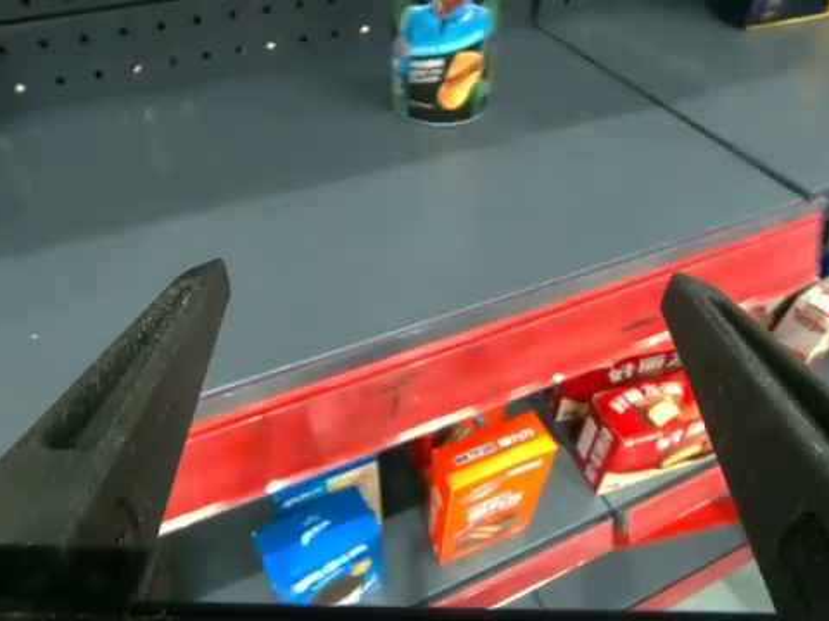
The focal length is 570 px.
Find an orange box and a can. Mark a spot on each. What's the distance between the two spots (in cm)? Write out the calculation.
Orange box: at (491, 468), depth: about 43.3 cm
Can: at (444, 28), depth: about 33.1 cm
Difference across the image: about 29.0 cm
Depth difference = 43.3 - 33.1 = 10.2 cm
Total distance = sqrt(difference across the image^2 + depth difference^2) = sqrt(29.0^2 + 10.2^2) = 30.7 cm
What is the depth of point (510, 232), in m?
0.297
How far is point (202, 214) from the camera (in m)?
0.309
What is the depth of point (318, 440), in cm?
23.8
